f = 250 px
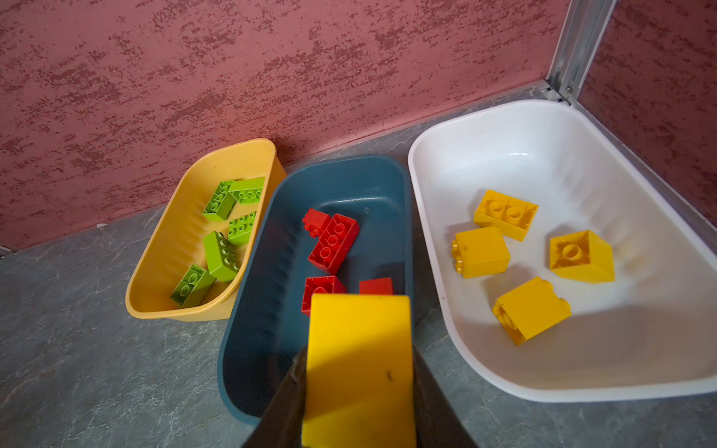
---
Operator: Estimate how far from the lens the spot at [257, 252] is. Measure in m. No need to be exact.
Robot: 0.27 m.
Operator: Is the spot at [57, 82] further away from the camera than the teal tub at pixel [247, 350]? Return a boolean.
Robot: True
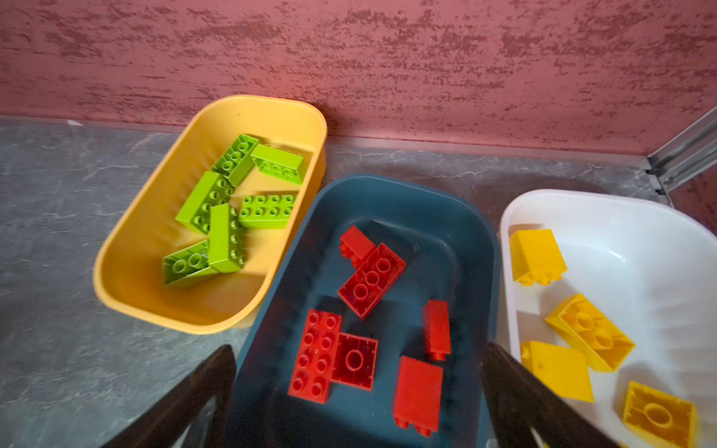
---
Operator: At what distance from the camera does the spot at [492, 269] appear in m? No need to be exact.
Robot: 0.19 m.
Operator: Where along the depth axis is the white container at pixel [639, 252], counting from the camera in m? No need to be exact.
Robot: 0.24 m.
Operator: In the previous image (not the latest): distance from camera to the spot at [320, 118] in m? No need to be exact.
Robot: 0.41 m.
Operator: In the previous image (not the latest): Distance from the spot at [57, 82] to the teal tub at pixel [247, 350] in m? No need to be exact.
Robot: 0.42 m.
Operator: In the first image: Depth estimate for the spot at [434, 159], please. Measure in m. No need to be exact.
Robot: 0.30 m.
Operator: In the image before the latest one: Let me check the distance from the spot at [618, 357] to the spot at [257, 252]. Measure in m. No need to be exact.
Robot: 0.32 m.
